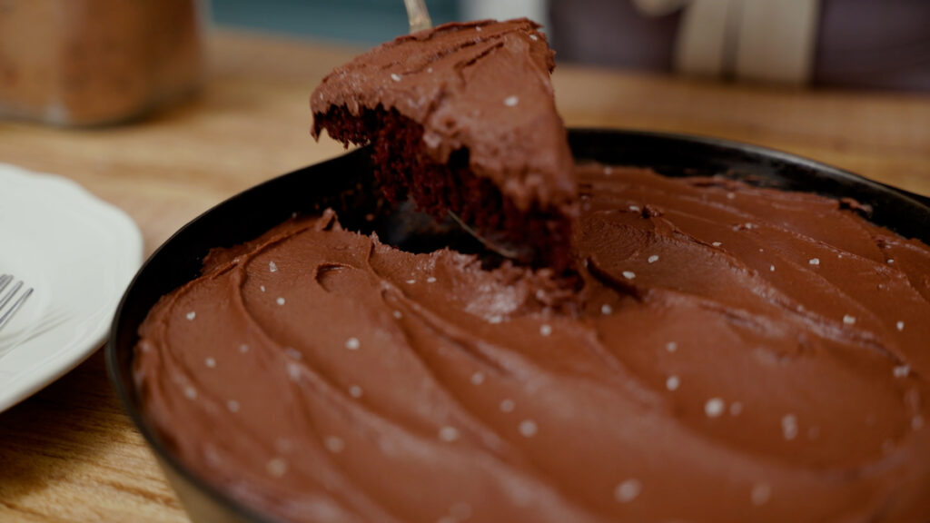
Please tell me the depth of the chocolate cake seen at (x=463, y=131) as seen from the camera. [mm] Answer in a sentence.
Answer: The chocolate cake seen at (x=463, y=131) lies at roughly 315 millimetres from the camera.
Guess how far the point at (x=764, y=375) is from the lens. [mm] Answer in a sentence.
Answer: The point at (x=764, y=375) has a depth from the camera of 301 millimetres.
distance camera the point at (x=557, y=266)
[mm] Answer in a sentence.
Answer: The estimated depth of the point at (x=557, y=266) from the camera is 321 millimetres.
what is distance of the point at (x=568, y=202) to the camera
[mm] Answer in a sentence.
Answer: The point at (x=568, y=202) appears at a camera distance of 304 millimetres.
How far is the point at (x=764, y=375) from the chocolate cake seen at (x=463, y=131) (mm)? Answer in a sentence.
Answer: Going straight from the point at (x=764, y=375) to the chocolate cake seen at (x=463, y=131) covers 109 millimetres.
